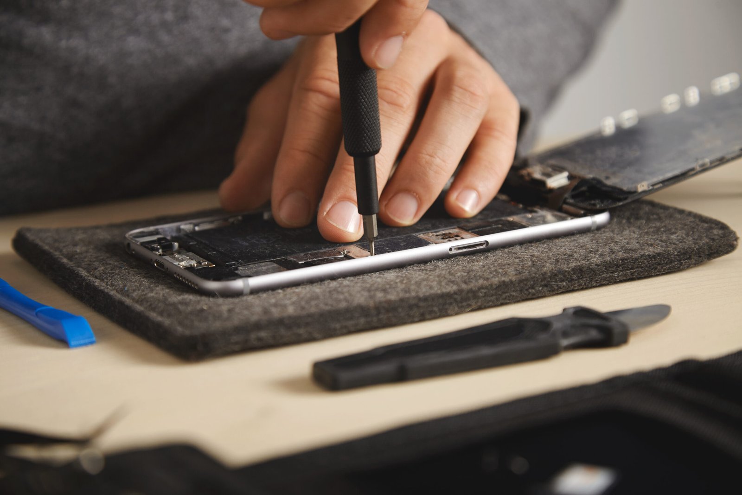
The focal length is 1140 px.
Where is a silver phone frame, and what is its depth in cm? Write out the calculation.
Pixel: (362, 263)
Endpoints: (136, 256), (607, 222)
Apparent size = √((607 − 136)² + (256 − 222)²) = 472 px
Physical size ≈ 13.8 cm
Depth = focal length × physical size ÷ apparent size = 1140 × 13.8 ÷ 472 = 33.3 cm
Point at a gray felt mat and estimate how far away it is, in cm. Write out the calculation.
Pixel: (361, 294)
Endpoints: (18, 253), (735, 242)
Apparent size = √((735 − 18)² + (253 − 242)²) = 717 px
Physical size ≈ 20.3 cm
Depth = focal length × physical size ÷ apparent size = 1140 × 20.3 ÷ 717 = 32.3 cm
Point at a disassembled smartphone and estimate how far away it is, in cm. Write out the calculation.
Pixel: (319, 259)
Endpoints: (130, 252), (604, 222)
Apparent size = √((604 − 130)² + (252 − 222)²) = 475 px
Physical size ≈ 14.5 cm
Depth = focal length × physical size ÷ apparent size = 1140 × 14.5 ÷ 475 = 34.8 cm
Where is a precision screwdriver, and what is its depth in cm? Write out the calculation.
Pixel: (359, 124)
Endpoints: (350, 26), (373, 253)
Apparent size = √((373 − 350)² + (253 − 26)²) = 228 px
Physical size ≈ 6.8 cm
Depth = focal length × physical size ÷ apparent size = 1140 × 6.8 ÷ 228 = 34.0 cm
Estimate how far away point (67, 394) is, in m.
0.28
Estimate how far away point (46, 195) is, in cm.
48.6
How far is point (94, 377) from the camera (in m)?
0.29
